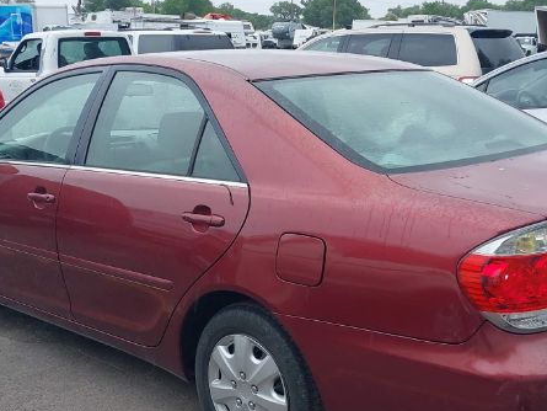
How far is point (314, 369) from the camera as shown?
3227 millimetres

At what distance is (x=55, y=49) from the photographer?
13.0 metres

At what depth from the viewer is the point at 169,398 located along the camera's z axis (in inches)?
173

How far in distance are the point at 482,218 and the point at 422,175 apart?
0.43 metres

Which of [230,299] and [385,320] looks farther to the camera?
[230,299]

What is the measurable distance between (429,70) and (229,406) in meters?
1.99

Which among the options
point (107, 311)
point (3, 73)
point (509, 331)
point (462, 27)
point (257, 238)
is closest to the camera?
point (509, 331)

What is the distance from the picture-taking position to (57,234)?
4385mm

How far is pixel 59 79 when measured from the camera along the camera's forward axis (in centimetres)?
478

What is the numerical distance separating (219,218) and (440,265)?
3.33ft

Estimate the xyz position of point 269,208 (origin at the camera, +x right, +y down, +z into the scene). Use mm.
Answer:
(-13, 12, 3391)

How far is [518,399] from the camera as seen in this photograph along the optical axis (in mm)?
2750

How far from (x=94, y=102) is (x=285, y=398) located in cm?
185

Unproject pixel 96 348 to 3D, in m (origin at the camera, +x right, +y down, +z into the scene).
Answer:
(-0.98, 0.79, 5.07)

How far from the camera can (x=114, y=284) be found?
4089mm

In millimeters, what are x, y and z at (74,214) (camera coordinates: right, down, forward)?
(-916, 44, 4258)

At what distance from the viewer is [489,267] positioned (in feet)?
9.21

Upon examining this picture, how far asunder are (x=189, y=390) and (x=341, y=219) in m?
1.69

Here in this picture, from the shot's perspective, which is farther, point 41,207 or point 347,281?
point 41,207

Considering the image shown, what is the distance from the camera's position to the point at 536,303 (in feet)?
9.32

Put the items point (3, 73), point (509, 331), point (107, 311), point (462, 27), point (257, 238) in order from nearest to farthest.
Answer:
point (509, 331), point (257, 238), point (107, 311), point (462, 27), point (3, 73)

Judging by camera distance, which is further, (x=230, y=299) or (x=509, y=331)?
(x=230, y=299)

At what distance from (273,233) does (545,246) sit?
0.97m
